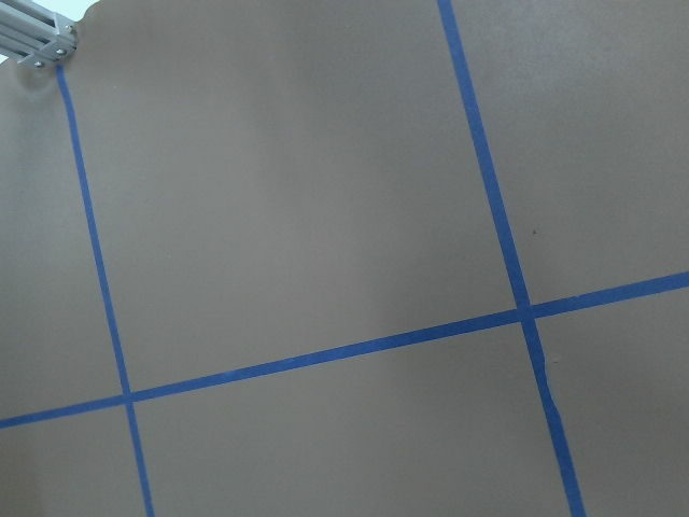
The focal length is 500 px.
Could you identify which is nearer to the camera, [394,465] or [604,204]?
[604,204]

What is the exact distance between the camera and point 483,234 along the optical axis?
0.38 meters

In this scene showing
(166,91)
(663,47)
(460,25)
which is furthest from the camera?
(166,91)

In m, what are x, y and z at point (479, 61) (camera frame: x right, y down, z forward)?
(0.104, -0.151, 0.385)

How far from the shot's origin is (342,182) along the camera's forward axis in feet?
1.39

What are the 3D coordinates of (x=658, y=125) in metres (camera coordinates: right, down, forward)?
(0.216, -0.091, 0.342)

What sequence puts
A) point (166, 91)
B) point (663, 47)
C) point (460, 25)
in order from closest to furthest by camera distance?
point (663, 47)
point (460, 25)
point (166, 91)

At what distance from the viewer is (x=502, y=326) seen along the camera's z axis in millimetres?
378

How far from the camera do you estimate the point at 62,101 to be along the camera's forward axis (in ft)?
1.77

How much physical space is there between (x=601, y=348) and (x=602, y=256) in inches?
2.57

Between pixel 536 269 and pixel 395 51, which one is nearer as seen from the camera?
pixel 536 269

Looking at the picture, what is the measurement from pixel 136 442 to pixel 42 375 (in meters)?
0.14

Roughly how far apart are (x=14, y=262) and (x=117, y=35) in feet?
0.92

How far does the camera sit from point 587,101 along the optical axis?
358 mm

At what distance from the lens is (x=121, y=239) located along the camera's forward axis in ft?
1.68

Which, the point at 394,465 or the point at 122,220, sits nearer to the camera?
the point at 394,465

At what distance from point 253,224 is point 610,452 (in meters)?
0.34

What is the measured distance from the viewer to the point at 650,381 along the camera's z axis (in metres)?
0.34

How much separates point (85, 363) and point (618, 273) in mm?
511

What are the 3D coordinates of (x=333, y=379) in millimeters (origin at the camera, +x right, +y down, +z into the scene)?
(-10, 106, 426)

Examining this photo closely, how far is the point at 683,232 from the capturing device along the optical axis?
1.103ft

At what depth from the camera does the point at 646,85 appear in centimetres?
34.4

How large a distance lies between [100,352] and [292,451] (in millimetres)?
235
